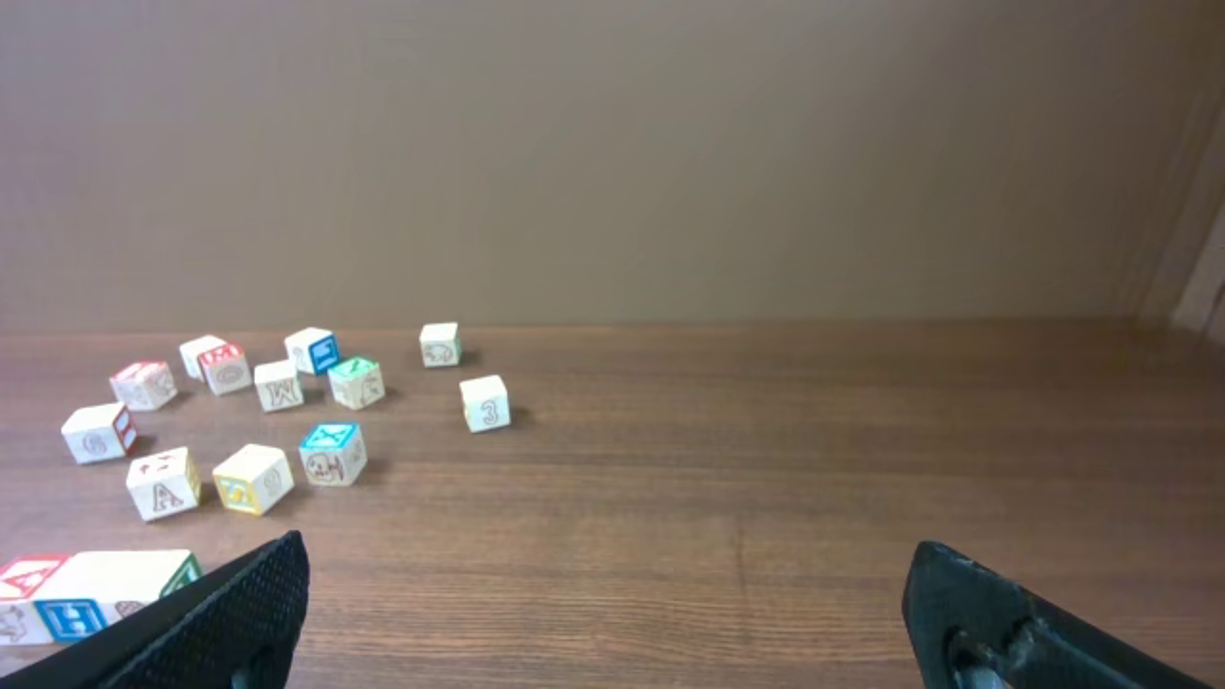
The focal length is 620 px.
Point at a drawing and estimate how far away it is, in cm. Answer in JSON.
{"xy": [163, 498], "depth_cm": 37.7}
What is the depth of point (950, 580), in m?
0.083
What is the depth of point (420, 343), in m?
0.595
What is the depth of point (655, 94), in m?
0.536
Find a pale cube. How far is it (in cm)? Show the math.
Pixel: (100, 429)
Endpoints: (95, 406), (104, 460)
Apparent size = sqrt((104 - 95)^2 + (460 - 406)^2) = 55 px
Actual size: about 4.0 cm
Depth = focal length * actual size / apparent size = 620 * 4.0 / 55 = 45.1 cm
